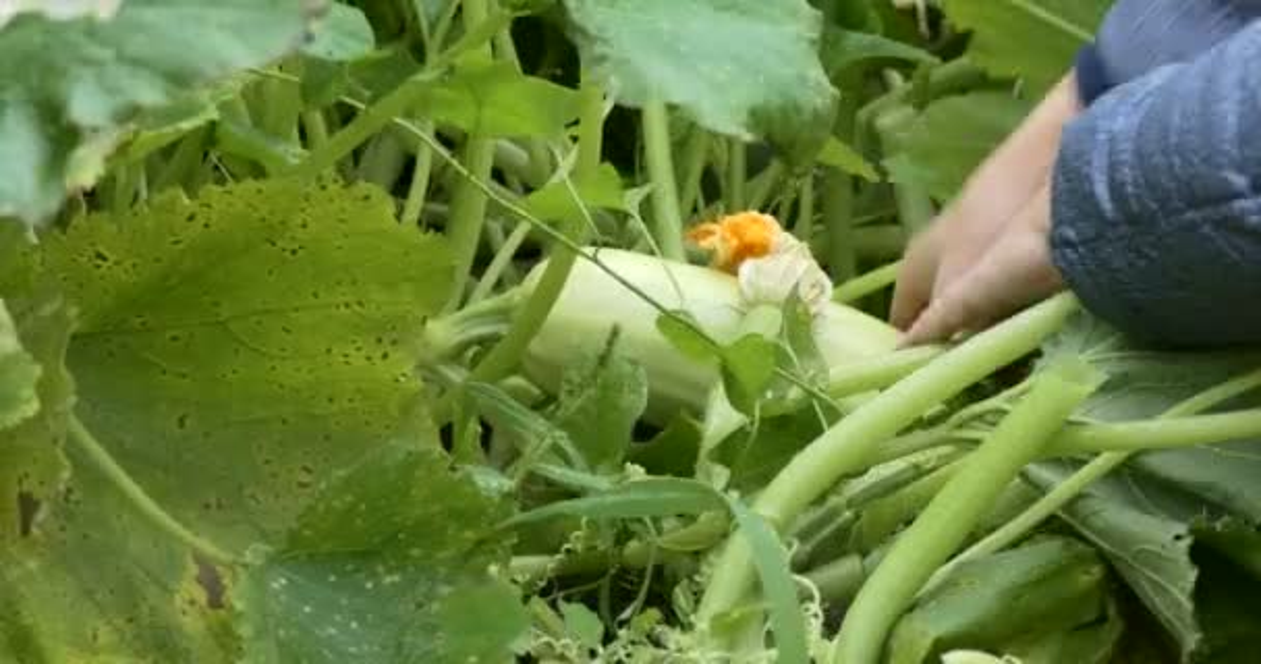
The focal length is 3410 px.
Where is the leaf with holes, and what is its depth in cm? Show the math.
Position in the image: (247, 343)
Endpoints: (77, 409), (451, 268)
Span in the image = √((451 - 77)² + (409 - 268)²) = 400 px
Actual span ≈ 21.6 cm
Distance from the camera = focal length · actual span / span in the image = 3410 · 21.6 / 400 = 184.1 cm
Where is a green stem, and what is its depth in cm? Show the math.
Position in the image: (882, 426)
Endpoints: (699, 609), (1065, 293)
Span in the image = √((1065 - 699)² + (609 - 293)²) = 484 px
Actual span ≈ 27.6 cm
Distance from the camera = focal length · actual span / span in the image = 3410 · 27.6 / 484 = 194.5 cm
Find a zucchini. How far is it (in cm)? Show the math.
Position in the image: (656, 349)
Endpoints: (548, 320), (897, 337)
Span in the image = √((897 - 548)² + (337 - 320)²) = 349 px
Actual span ≈ 22.9 cm
Distance from the camera = focal length · actual span / span in the image = 3410 · 22.9 / 349 = 223.8 cm
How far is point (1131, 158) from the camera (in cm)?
198.5
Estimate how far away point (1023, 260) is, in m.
2.151
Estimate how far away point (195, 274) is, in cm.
182.8
